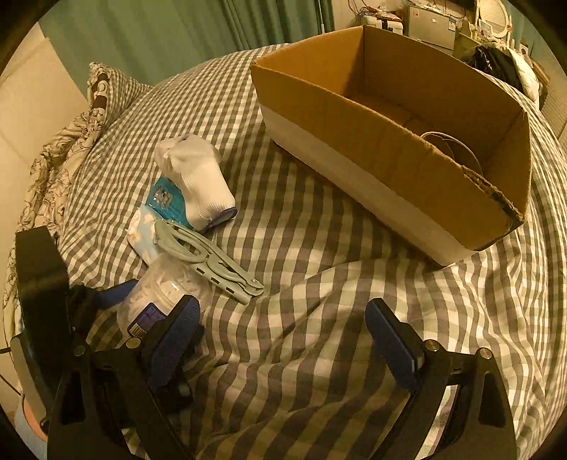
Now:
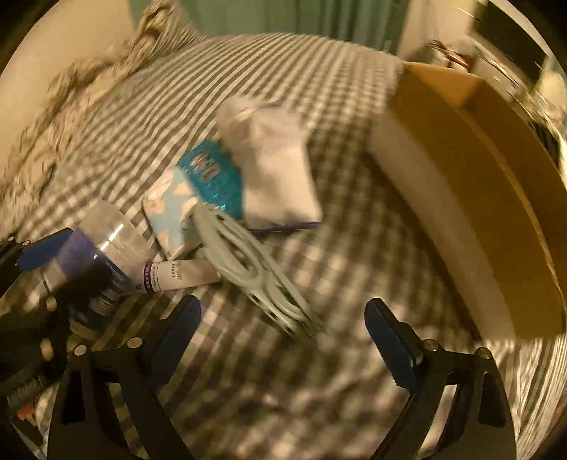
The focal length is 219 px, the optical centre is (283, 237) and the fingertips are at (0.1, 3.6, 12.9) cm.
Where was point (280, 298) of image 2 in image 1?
[221, 269]
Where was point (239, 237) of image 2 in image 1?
[191, 238]
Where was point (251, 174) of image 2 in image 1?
[184, 191]
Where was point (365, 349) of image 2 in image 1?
[290, 293]
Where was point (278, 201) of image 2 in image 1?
[203, 203]
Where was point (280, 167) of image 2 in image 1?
[197, 180]
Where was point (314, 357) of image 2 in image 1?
[254, 310]
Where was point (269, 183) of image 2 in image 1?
[194, 193]
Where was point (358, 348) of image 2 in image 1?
[285, 294]
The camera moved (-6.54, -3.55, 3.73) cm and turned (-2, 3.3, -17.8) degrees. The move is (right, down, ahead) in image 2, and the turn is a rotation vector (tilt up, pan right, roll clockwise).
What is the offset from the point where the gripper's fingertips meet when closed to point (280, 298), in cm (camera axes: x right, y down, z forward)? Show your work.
Same point in image 1: (221, 269)
Lens distortion: small
Corrected for the turn = (221, 269) rotated by (2, -3.3, 17.8) degrees = (202, 239)
Shift in x = 202 - 280 = -78 px
Pixels from centre = 202 - 283 = -81 px
Depth = (focal length × move right - pixels from centre × move ahead) / shift = (219 × (-6.54) - (-81) × 3.73) / (-78) = (-1432.26 - (-302.13)) / (-78) = -1130.13 / (-78) = 14.5 cm
Right of the camera = (x - centre x) × depth / focal length = (280 - 283) × 14.5 / 219 = -0.2 cm
Down from the camera = (y - centre y) × depth / focal length = (298 - 237) × 14.5 / 219 = 4.0 cm
From the fingertips = (right, down, depth) - fingertips = (-0.2, 4.0, 14.5) - (0.1, 3.6, 12.9) = (-0.3, 0.4, 1.6) cm
Would closing now pinch that exact spot? maybe
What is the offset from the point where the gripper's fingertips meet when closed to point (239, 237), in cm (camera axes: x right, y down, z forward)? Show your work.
Same point in image 1: (191, 238)
Lens distortion: too large to triangulate
Estimated depth ≈ 15.2 cm
Right of the camera = (x - centre x) × depth / focal length = (239 - 283) × 15.2 / 219 = -3.1 cm
Down from the camera = (y - centre y) × depth / focal length = (237 - 237) × 15.2 / 219 = 0.0 cm
From the fingertips = (right, down, depth) - fingertips = (-3.1, 0.0, 15.2) - (0.1, 3.6, 12.9) = (-3.2, -3.6, 2.3) cm
Would closing now pinch that exact spot? no
